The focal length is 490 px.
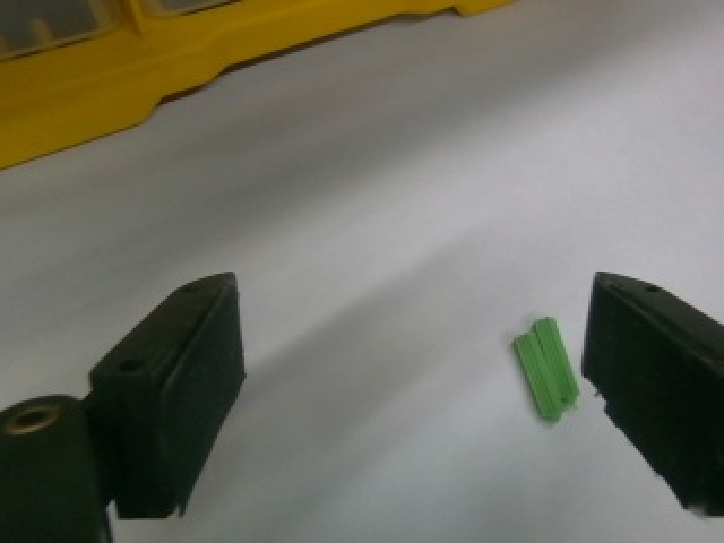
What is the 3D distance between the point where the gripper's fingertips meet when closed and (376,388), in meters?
0.035

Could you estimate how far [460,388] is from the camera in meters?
0.141

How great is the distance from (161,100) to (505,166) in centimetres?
12.4

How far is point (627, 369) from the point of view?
84mm

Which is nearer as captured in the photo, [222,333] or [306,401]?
[222,333]

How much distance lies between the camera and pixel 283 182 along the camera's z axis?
0.533 ft

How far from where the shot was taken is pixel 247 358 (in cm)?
13.6

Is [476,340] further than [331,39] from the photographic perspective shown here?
No

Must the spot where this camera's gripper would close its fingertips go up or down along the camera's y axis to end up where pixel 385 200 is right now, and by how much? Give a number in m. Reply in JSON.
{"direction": "up", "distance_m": 0.031}

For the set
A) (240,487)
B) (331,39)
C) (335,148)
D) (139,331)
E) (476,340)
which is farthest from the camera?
(331,39)

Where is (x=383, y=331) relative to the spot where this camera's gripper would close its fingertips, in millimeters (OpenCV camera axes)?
(-4, 10, 31)

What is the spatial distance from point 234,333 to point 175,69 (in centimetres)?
10.4

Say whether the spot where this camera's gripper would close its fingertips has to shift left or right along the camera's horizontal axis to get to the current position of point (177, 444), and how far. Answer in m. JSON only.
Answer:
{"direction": "left", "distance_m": 0.038}

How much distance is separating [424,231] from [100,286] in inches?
3.88

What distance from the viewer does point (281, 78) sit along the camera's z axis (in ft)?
0.597

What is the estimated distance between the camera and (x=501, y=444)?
0.135 m

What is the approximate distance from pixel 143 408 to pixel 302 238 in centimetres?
9.4

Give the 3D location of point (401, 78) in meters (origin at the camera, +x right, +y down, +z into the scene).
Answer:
(0.016, -0.075, 0.191)

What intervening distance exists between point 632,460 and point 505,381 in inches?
1.64

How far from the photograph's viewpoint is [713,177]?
7.52 inches

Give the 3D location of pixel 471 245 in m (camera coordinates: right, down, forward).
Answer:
(0.036, -0.009, 0.162)

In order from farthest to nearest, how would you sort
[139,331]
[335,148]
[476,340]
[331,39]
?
[331,39] → [335,148] → [476,340] → [139,331]

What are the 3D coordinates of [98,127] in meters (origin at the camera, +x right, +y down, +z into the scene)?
(-0.084, -0.046, 0.157)

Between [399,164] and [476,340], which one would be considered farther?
[399,164]

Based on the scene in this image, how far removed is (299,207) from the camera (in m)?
0.159

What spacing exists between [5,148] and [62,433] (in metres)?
0.123

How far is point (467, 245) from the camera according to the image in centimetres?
16.2
